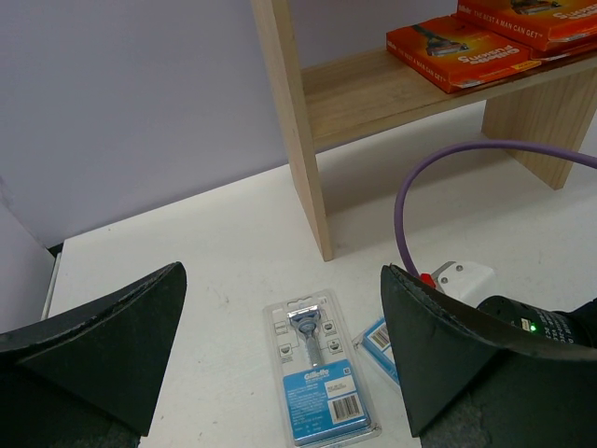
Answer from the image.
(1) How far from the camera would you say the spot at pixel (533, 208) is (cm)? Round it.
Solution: about 56 centimeters
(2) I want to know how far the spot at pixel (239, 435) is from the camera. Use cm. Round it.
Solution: about 41 centimeters
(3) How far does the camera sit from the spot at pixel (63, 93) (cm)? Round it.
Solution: about 55 centimeters
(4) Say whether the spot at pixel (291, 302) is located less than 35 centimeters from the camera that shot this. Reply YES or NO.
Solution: NO
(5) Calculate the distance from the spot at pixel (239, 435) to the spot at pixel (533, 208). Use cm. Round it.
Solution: about 52 centimeters
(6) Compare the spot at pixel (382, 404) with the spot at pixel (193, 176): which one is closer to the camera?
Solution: the spot at pixel (382, 404)
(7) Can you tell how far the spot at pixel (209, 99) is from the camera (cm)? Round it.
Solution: about 62 centimeters
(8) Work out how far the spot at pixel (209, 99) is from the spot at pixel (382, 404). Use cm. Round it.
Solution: about 53 centimeters
